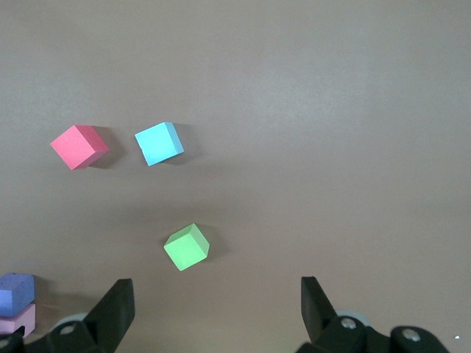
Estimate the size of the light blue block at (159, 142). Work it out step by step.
Actual size ≈ 6.8 cm
Edge pixels: (142, 150), (177, 135)
Size in pixels = √((177 - 142)² + (150 - 135)²) = 38 px
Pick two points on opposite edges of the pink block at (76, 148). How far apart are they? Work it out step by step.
Actual size ≈ 7.9 cm
Edge pixels: (62, 159), (97, 133)
Size in pixels = √((97 - 62)² + (159 - 133)²) = 44 px
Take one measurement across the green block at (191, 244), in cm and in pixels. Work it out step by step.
Actual size ≈ 7.8 cm
Edge pixels: (170, 258), (204, 236)
Size in pixels = √((204 - 170)² + (258 - 236)²) = 40 px
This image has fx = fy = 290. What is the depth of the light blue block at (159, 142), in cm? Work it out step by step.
Depth = focal length × actual size / size in pixels = 290 × 6.8 / 38 = 51.9 cm
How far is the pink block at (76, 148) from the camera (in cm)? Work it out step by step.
Depth = focal length × actual size / size in pixels = 290 × 7.9 / 44 = 52.1 cm
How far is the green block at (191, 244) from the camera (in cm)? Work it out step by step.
Depth = focal length × actual size / size in pixels = 290 × 7.8 / 40 = 56.5 cm
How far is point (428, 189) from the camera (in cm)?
56.6
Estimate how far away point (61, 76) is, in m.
0.543
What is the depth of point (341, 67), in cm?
53.1
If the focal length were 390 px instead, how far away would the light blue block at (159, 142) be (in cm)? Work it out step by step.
Depth = focal length × actual size / size in pixels = 390 × 6.8 / 38 = 69.8 cm
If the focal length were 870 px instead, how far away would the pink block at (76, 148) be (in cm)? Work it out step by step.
Depth = focal length × actual size / size in pixels = 870 × 7.9 / 44 = 156.2 cm
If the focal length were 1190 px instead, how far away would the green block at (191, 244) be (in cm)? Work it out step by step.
Depth = focal length × actual size / size in pixels = 1190 × 7.8 / 40 = 232.1 cm
